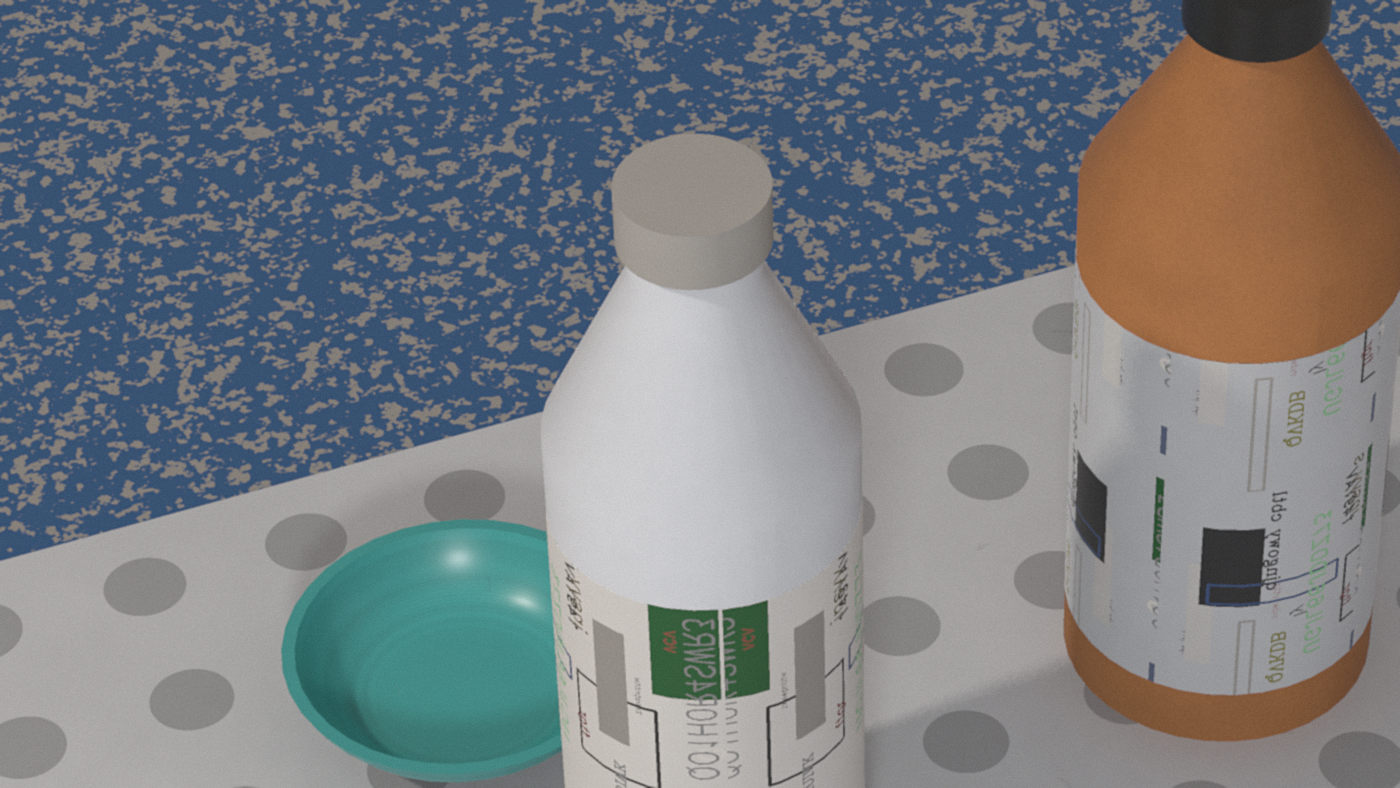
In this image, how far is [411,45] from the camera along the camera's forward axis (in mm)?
2633

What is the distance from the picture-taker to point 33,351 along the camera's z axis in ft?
8.040

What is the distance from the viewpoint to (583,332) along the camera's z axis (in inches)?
96.42

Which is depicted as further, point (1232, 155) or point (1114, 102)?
point (1114, 102)

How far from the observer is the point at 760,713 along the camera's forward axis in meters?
0.925

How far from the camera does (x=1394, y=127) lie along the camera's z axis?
8.381 feet

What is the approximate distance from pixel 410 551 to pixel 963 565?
12.8cm

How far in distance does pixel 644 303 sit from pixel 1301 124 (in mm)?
150

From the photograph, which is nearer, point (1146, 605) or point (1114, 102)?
point (1146, 605)

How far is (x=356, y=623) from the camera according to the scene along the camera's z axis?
105.9 centimetres

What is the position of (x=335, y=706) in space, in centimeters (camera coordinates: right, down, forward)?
(-8.1, 6.9, 104.0)

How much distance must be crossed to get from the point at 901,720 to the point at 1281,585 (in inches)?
3.71

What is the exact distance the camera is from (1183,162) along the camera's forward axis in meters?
0.947

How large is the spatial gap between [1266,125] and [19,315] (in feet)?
5.258

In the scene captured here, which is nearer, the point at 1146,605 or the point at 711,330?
the point at 711,330

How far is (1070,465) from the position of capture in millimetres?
1024

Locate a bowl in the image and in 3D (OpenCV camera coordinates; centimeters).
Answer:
[432,651], at (-6.1, 5.8, 105.9)

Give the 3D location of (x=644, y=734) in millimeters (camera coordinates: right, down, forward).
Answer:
(-11, 68, 930)
